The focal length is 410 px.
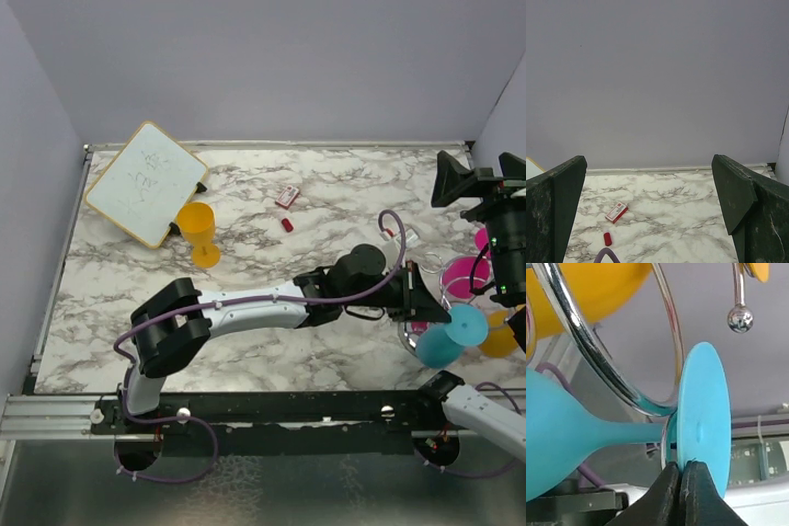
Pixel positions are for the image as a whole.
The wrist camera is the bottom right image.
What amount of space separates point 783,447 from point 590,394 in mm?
308

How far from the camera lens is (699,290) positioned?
47.4 cm

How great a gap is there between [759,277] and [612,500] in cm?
16.0

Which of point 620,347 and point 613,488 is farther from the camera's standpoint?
point 620,347

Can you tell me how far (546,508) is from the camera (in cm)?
25.3

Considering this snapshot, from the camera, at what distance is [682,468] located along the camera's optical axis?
13.2cm

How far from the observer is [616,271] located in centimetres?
23.8

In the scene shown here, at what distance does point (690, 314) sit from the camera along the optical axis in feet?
1.645

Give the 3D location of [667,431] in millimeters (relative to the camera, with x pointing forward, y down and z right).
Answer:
(149, 14, 4)

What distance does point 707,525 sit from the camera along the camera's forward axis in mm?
83

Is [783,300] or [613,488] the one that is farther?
[783,300]

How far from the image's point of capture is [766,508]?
309 millimetres

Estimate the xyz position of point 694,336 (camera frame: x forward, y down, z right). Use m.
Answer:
(0.525, -0.074, 0.049)

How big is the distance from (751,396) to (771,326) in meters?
0.130

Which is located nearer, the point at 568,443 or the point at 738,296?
the point at 568,443

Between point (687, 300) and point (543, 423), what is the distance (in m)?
0.346

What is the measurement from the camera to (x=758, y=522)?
30.6 centimetres

